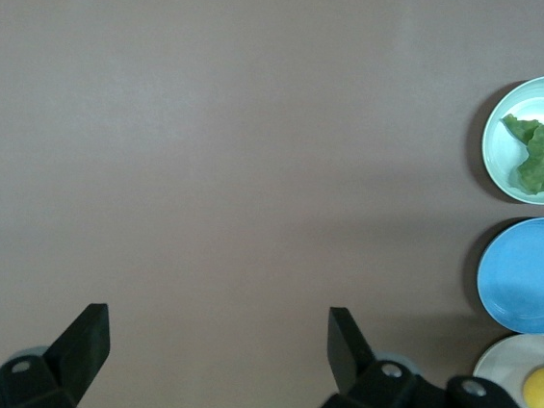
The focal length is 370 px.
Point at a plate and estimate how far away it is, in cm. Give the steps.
Location: (512, 273)
Edge pixels: (512, 225), (512, 330)
Span in pixels = 330 - 225 = 105 px
Real span ≈ 17.7 cm
Depth = focal length * real span / span in pixels = 370 * 17.7 / 105 = 62.4 cm
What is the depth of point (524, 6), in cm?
56.9
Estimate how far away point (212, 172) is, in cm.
61.6
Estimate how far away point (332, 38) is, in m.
0.585
